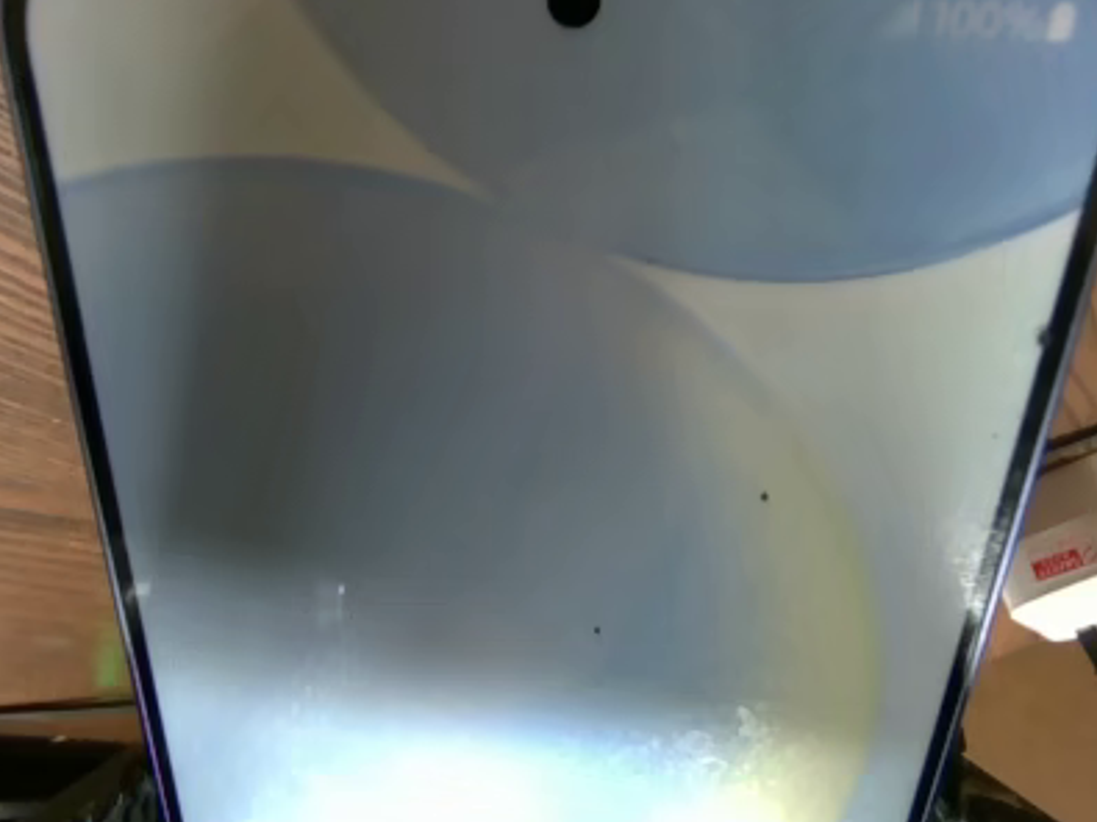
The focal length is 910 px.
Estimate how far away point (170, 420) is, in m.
0.073
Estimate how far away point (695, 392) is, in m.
0.072
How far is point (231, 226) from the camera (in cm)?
6.7
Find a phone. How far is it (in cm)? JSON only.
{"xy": [567, 267], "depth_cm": 6.9}
